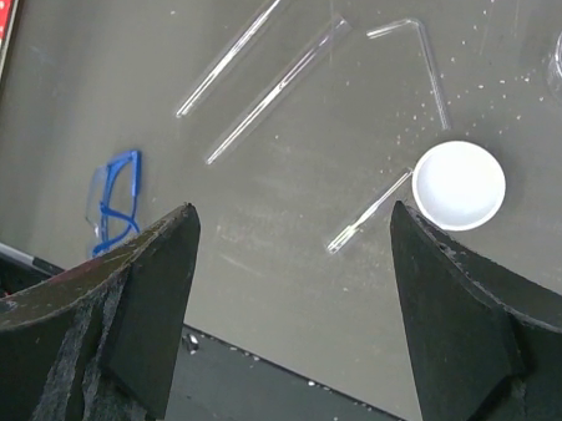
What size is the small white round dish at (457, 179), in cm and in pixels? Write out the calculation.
True span ≈ 6.6 cm
Edge pixels: (415, 200), (503, 171)
Apparent span = √((503 - 415)² + (200 - 171)²) = 93 px
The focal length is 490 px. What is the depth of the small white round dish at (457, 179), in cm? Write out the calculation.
Distance from the camera = focal length · true span / apparent span = 490 · 6.6 / 93 = 34.8 cm
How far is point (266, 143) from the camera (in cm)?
43.9
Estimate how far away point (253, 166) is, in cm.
44.2
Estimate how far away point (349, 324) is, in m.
0.40
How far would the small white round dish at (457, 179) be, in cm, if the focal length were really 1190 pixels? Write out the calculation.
Distance from the camera = focal length · true span / apparent span = 1190 · 6.6 / 93 = 84.5 cm
